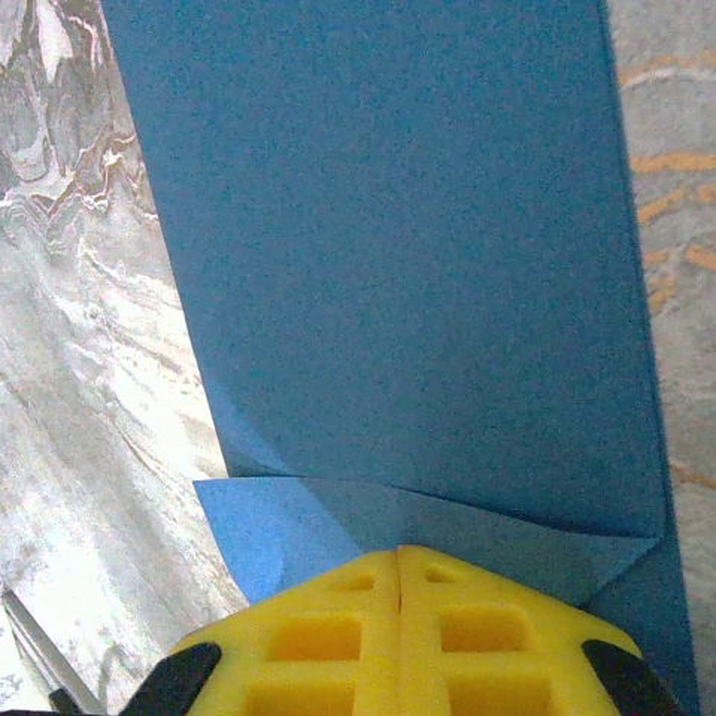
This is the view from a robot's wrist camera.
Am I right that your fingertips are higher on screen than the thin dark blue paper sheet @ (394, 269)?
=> No.
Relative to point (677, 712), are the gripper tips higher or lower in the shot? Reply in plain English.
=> In the shot, the gripper tips appear higher than point (677, 712).
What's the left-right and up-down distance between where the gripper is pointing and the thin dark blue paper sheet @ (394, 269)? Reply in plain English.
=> Jog 0.1 centimetres left and 4.9 centimetres up.
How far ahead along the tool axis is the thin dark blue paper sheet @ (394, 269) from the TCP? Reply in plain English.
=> Close to 0.7 centimetres.
